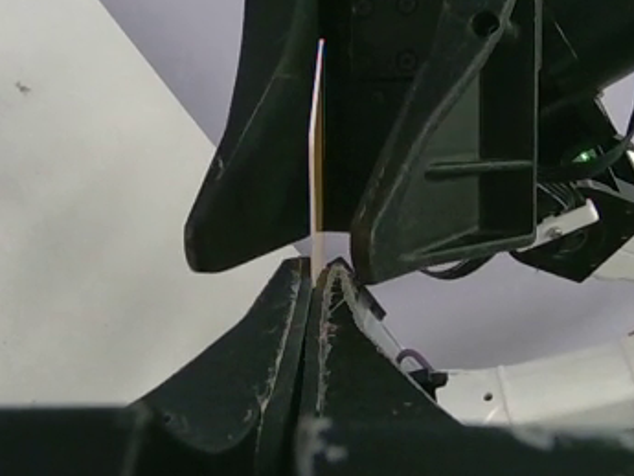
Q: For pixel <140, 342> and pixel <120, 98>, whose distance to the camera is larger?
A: Of the two, pixel <140, 342> and pixel <120, 98>, the farther is pixel <120, 98>.
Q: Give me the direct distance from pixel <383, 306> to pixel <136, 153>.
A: The direct distance between pixel <383, 306> and pixel <136, 153> works out to 37.0 cm.
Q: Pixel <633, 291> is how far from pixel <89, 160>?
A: The distance of pixel <89, 160> from pixel <633, 291> is about 59.8 cm.
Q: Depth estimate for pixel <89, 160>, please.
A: The depth of pixel <89, 160> is 58.5 cm.
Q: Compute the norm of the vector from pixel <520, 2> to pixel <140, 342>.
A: As the crow flies, pixel <520, 2> to pixel <140, 342> is 41.1 cm.
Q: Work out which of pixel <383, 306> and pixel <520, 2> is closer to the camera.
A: The nearer to the camera, of pixel <383, 306> and pixel <520, 2>, is pixel <520, 2>.
